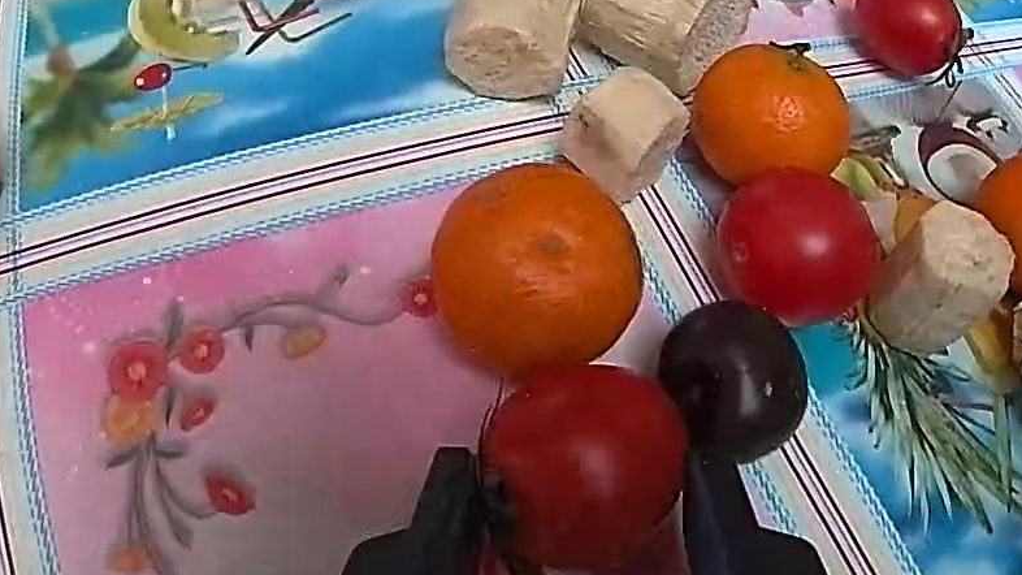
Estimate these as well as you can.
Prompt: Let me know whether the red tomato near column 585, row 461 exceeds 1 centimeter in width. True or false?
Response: true

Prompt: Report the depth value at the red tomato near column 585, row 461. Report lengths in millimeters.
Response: 108

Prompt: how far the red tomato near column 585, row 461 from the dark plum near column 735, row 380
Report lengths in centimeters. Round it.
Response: 3

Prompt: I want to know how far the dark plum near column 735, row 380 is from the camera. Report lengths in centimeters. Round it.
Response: 13

